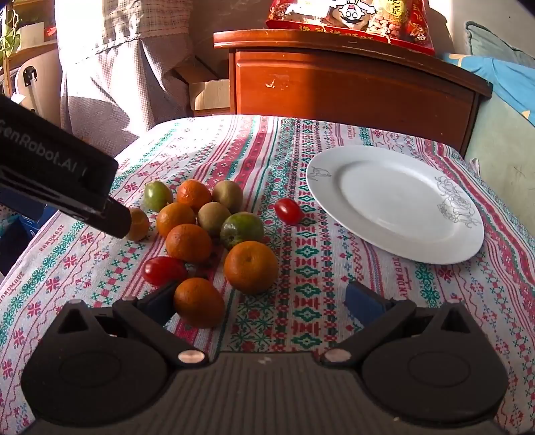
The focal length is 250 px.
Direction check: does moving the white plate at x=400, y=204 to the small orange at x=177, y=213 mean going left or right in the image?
Left.
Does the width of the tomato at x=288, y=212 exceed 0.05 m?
No.
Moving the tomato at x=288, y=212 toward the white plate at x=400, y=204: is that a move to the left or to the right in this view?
Right.
